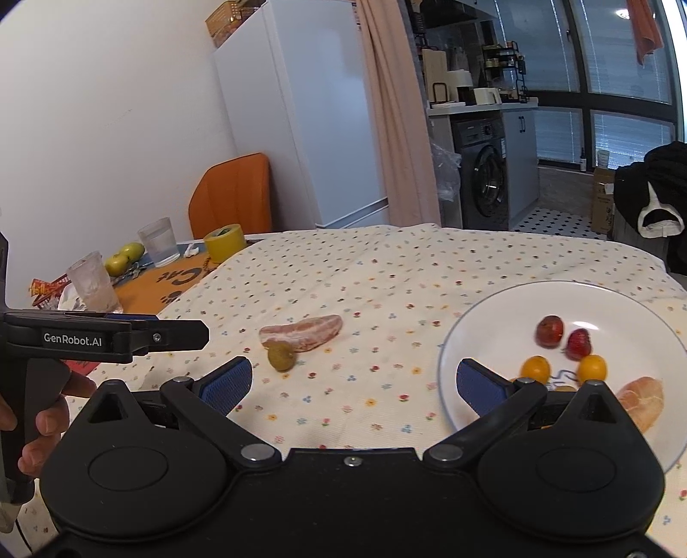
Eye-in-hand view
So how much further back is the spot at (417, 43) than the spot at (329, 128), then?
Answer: 280 millimeters.
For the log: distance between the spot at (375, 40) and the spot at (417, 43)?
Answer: 508 millimeters.
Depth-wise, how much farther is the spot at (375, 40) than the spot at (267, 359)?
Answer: 654 millimeters.
